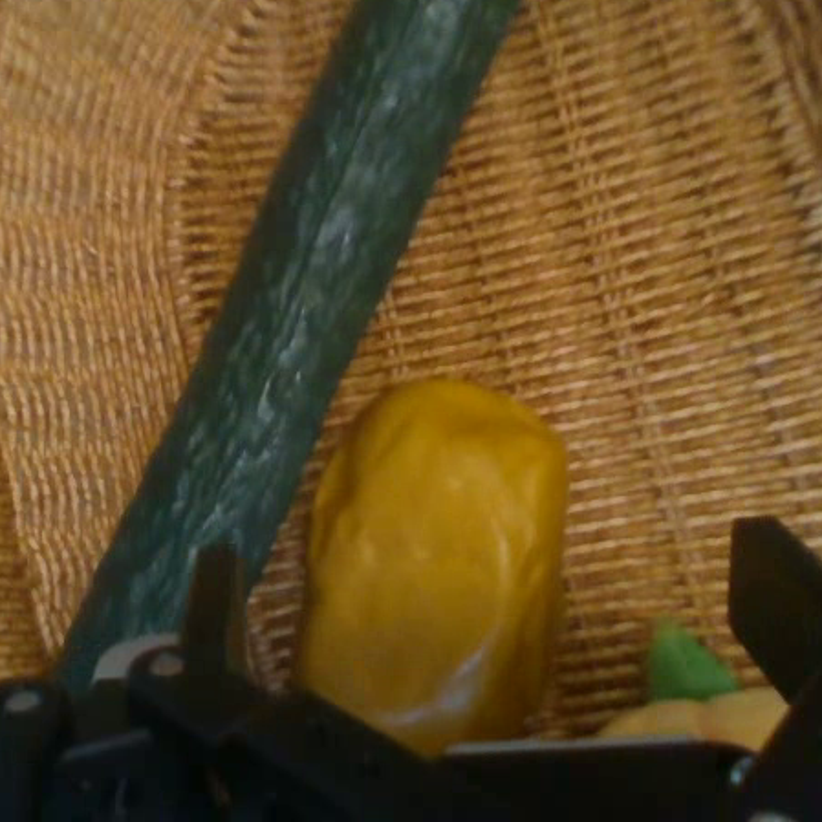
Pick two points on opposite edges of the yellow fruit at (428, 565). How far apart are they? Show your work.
Real size ≈ 5.7 cm
Endpoints: (307, 554), (560, 577)
Size in pixels = √((560 − 307)² + (577 − 554)²) = 254 px
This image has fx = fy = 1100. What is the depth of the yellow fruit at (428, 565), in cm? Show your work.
Distance = focal length × real size ÷ size in pixels = 1100 × 5.7 ÷ 254 = 24.7 cm
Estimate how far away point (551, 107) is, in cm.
28.6
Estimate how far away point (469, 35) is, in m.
0.26
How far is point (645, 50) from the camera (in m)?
0.28
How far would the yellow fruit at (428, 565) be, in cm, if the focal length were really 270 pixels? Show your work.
Distance = focal length × real size ÷ size in pixels = 270 × 5.7 ÷ 254 = 6.1 cm
